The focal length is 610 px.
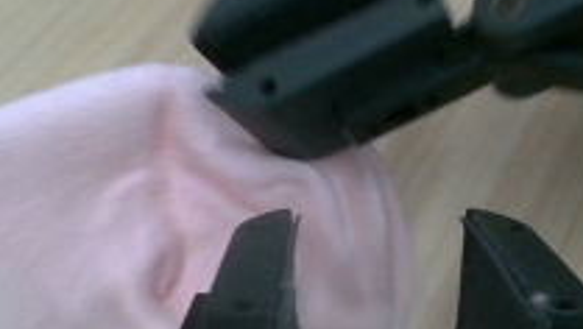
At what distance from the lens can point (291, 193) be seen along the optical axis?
10.9 cm

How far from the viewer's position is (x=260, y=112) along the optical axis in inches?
3.89

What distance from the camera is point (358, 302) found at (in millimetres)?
114

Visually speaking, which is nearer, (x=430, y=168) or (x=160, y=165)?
(x=160, y=165)

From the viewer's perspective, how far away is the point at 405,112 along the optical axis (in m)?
0.10

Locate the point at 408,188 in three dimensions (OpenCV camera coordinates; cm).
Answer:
(3.0, 0.6, 15.1)

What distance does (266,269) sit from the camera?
0.08 meters

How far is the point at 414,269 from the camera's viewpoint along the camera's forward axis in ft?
0.46

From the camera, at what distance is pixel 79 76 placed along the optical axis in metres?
0.15

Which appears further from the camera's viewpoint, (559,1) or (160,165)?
(160,165)

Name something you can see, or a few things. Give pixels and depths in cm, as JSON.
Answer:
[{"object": "pink cloth", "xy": [12, 294], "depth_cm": 9.4}]

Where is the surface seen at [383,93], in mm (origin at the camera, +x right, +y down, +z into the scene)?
(15, -11, 98)

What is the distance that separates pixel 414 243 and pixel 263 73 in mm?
65

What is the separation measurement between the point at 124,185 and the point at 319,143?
0.03 m

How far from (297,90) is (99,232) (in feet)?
0.13

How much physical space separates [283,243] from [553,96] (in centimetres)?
12.7

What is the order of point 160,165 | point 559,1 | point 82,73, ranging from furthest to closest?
1. point 82,73
2. point 160,165
3. point 559,1

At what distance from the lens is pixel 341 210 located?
0.12 metres
